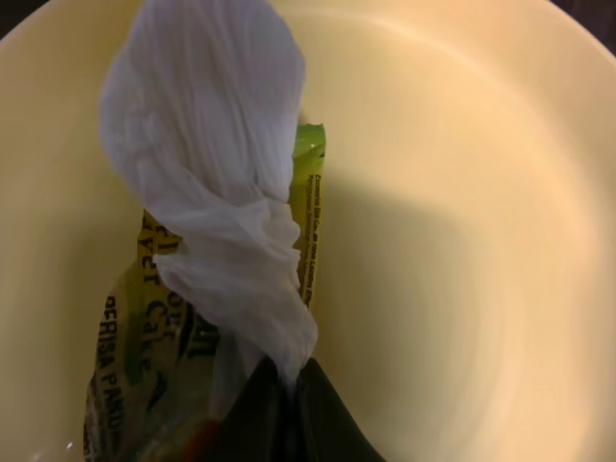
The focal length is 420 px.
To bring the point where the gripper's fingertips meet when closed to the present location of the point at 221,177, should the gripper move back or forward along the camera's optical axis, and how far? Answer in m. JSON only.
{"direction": "back", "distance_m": 0.017}

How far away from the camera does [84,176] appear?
104 millimetres

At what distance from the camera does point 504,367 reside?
0.360 ft

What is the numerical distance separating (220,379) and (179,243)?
0.03m

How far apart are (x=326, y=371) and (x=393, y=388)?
1.8cm

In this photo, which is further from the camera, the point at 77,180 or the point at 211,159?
the point at 77,180

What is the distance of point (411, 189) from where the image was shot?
0.12m

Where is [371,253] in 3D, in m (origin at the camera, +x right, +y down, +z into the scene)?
(0.017, 0.006, 0.113)

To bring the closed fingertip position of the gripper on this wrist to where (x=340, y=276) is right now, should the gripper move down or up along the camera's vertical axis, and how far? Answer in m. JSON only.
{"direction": "up", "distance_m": 0.022}

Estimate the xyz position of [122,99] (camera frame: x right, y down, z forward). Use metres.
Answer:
(-0.037, -0.026, 0.081)

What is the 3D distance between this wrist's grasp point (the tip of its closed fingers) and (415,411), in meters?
0.04

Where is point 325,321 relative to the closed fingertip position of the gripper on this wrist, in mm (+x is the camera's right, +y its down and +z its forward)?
(11, -10, 14)

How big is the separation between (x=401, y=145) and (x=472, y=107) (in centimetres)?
2.1

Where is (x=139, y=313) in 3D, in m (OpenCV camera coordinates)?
(-0.032, 0.016, 0.077)

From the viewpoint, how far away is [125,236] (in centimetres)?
10.6

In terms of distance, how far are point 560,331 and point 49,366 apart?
13.2 centimetres

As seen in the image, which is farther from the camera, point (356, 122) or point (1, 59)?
point (356, 122)

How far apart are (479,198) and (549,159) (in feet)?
0.06

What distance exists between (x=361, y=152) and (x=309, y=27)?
1.40 inches

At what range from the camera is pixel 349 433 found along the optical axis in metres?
0.06

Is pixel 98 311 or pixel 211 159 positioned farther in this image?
pixel 98 311

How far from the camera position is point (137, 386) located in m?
0.08

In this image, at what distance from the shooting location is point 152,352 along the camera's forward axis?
77 mm

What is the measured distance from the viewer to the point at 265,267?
7.9 centimetres

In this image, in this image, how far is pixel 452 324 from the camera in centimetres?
11.1
